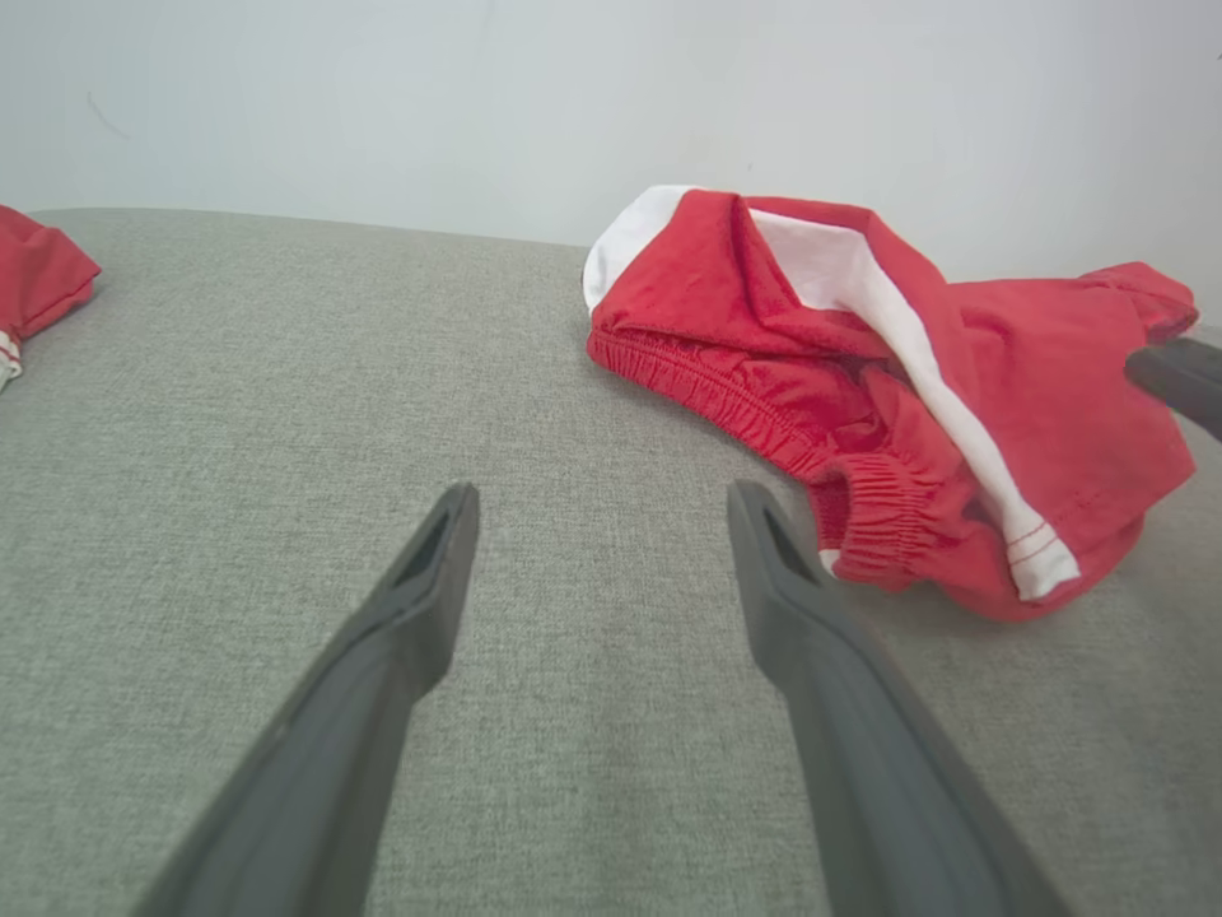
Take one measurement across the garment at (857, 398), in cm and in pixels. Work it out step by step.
Actual span ~ 21.4 cm
Edges: (587, 345), (1191, 465)
Apparent span = sqrt((1191 - 587)**2 + (465 - 345)**2) = 616 px
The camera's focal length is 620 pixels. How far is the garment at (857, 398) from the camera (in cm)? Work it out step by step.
Depth = focal length * actual span / apparent span = 620 * 21.4 / 616 = 21.5 cm
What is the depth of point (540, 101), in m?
0.54
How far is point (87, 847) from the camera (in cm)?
13.1
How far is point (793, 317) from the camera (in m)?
0.24
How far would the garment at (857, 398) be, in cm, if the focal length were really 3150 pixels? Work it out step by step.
Depth = focal length * actual span / apparent span = 3150 * 21.4 / 616 = 109.4 cm
